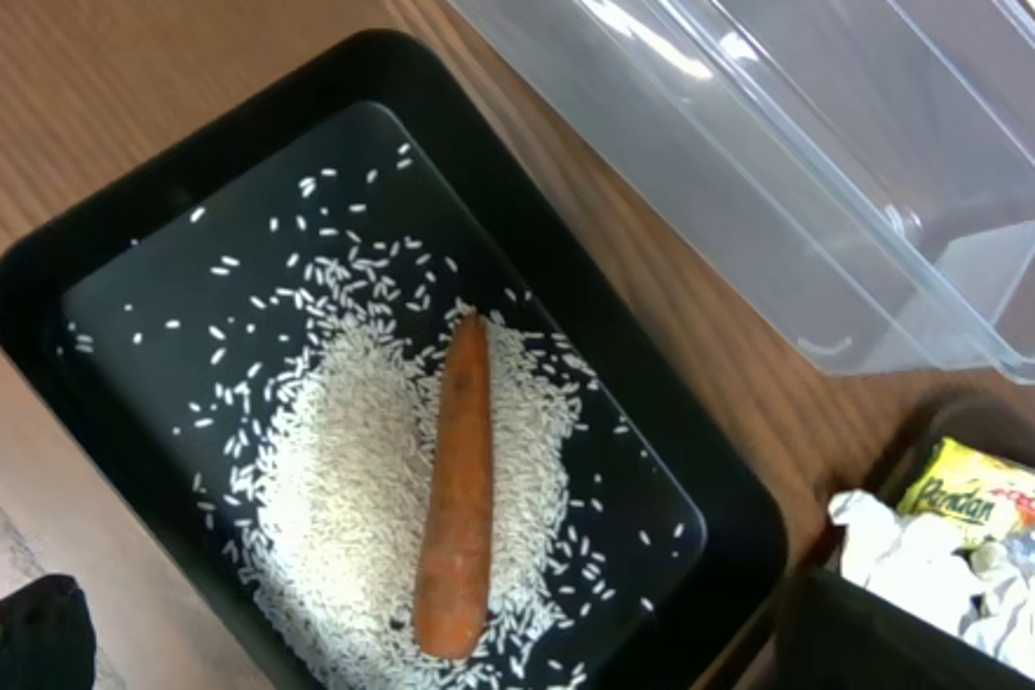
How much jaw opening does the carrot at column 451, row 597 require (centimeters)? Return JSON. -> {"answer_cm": 2.2}
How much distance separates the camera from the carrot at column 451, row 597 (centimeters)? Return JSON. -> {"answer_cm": 27.2}
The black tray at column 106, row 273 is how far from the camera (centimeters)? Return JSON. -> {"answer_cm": 28.4}
